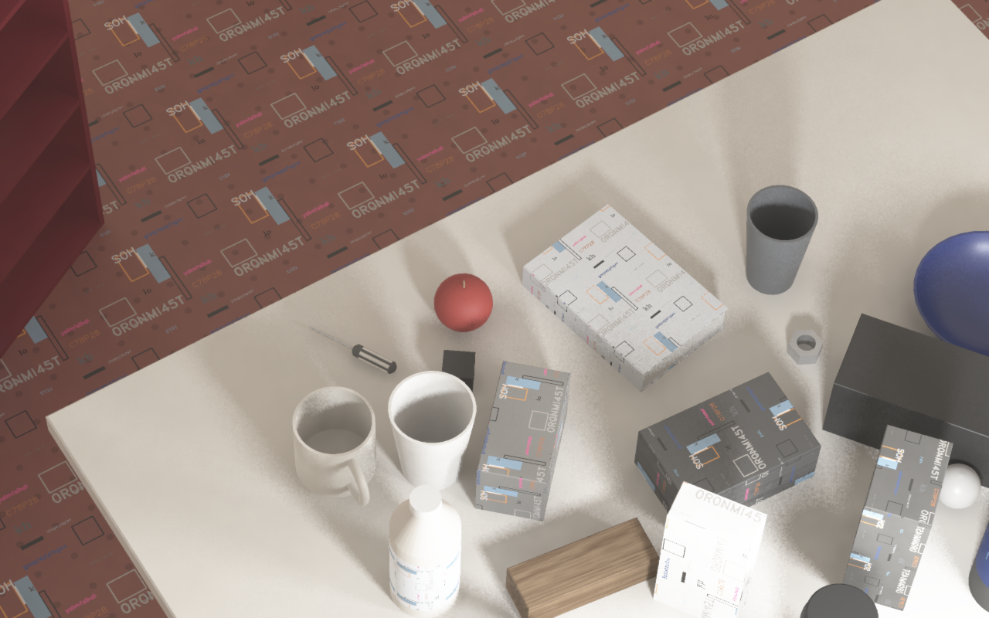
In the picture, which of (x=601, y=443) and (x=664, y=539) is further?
(x=601, y=443)

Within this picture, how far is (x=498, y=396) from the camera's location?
2591 mm

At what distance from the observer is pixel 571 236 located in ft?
9.043

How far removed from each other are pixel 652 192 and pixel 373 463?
1.539 feet

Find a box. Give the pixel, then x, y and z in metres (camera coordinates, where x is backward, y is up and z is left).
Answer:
(522, 441), at (-2.562, -0.131, -0.028)

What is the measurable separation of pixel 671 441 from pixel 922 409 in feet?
0.826

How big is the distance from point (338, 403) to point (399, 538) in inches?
8.68

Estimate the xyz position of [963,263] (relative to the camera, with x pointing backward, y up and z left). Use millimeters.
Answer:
(-2776, 49, -504)

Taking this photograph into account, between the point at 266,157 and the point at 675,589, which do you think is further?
the point at 266,157

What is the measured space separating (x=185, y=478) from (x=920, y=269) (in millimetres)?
804

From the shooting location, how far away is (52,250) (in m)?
3.614

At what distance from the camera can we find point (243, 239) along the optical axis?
364.7 cm

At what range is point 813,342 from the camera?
2.718 meters

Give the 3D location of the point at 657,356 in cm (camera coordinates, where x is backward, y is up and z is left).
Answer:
(-267.3, -4.9, -16.9)

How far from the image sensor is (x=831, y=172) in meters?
2.858

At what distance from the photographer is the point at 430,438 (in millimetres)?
2641

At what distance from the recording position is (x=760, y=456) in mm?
2576

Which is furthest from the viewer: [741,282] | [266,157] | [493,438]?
[266,157]
